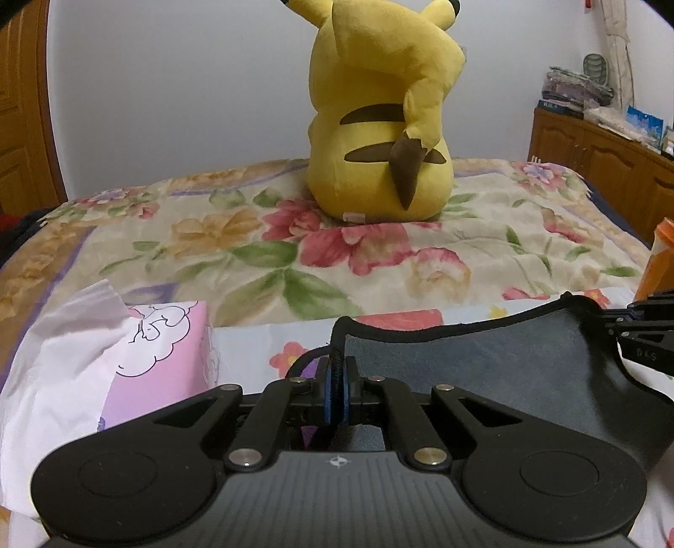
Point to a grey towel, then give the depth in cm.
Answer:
(485, 358), 21.6 cm

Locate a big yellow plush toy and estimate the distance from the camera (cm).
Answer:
[379, 126], 38.2 cm

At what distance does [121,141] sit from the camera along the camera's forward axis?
106.6 centimetres

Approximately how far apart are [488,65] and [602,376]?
1.65 metres

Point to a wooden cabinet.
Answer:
(598, 168)

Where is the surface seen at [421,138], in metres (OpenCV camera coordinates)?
(0.102, -0.194, 0.355)

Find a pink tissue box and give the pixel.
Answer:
(160,350)

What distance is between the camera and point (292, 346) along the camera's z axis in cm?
23.4

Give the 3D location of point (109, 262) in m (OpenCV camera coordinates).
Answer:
(-0.325, -0.041, 0.350)

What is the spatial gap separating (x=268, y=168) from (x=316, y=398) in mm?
622

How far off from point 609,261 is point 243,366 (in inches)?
23.19

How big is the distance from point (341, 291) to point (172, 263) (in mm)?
226

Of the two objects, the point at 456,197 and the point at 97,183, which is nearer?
the point at 456,197

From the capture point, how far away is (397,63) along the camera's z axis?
314 mm

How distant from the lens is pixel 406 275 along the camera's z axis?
0.35m

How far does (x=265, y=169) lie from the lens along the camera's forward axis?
622 millimetres

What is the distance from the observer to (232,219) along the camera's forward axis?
1.542ft

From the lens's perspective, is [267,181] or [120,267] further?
[267,181]

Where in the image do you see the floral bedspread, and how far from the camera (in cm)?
(253, 244), 39.6 cm

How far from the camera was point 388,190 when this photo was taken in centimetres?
40.3

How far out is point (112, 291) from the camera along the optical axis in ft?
0.47
